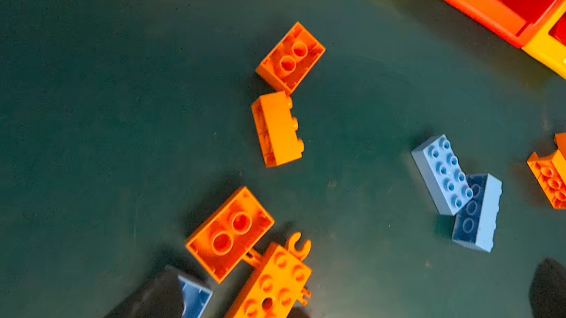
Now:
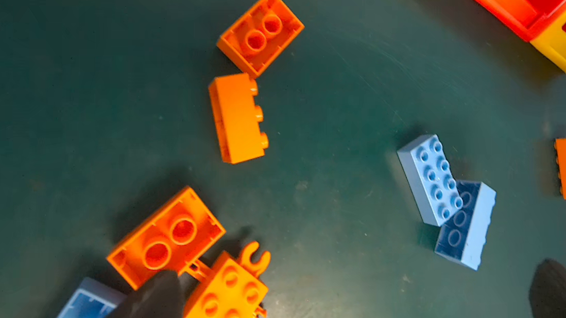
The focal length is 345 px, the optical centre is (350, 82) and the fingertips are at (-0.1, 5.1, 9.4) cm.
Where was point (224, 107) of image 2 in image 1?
[268, 120]
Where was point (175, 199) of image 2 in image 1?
[234, 197]
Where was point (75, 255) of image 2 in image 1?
[156, 248]
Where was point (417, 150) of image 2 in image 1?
[429, 149]
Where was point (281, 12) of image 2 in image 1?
[306, 39]
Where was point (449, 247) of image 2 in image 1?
[464, 234]
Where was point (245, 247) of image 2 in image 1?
[290, 237]
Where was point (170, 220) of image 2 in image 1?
[230, 215]
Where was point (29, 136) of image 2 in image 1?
[117, 153]
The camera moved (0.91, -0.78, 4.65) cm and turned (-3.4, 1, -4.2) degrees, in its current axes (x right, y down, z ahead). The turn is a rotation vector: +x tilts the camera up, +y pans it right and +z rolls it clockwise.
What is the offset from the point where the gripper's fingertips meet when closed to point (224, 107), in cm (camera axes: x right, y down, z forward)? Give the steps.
Match in image 1: (268, 120)
Lens distortion: small
With the camera's turn undone = (268, 120) rotated by (3.4, -1, 4.2) degrees = (260, 93)
Disparity in x = 260 − 224 = 36 px
Pixels from centre = 260 − 350 = -90 px
Depth = (focal length × move right − pixels from centre × move ahead) ÷ disparity = (345 × 0.91 − (-90) × 4.65) ÷ 36 = (313.95 − (-418.5)) ÷ 36 = 732.45 ÷ 36 = 20.3 cm
Right of the camera = (x − centre x) × depth ÷ focal length = (224 − 350) × 20.3 ÷ 345 = -7.4 cm
Down from the camera = (y − centre y) × depth ÷ focal length = (107 − 82) × 20.3 ÷ 345 = 1.5 cm
From the fingertips = (right, down, depth) − fingertips = (-7.4, 1.5, 20.3) − (-0.1, 5.1, 9.4) = (-7.3, -3.6, 10.9) cm
If I closed now, would that point be between the fingertips? no
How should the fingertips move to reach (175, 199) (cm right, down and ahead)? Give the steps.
Match in image 1: (234, 197)
Lens distortion: small
With the camera's turn undone = (234, 197) rotated by (3.4, -1, 4.2) degrees = (222, 166)
Disparity in x = 222 − 175 = 47 px
Pixels from centre = 222 − 350 = -128 px
Depth = (focal length × move right − pixels from centre × move ahead) ÷ disparity = (345 × 0.91 − (-128) × 4.65) ÷ 47 = (313.95 − (-595.2)) ÷ 47 = 909.15 ÷ 47 = 19.3 cm
Right of the camera ≈ -9.7 cm
Down from the camera ≈ 6.1 cm
From the fingertips = (right, down, depth) − fingertips = (-9.7, 6.1, 19.3) − (-0.1, 5.1, 9.4) = (-9.6, 1.0, 9.9) cm
If I closed now, would that point be between the fingertips? no
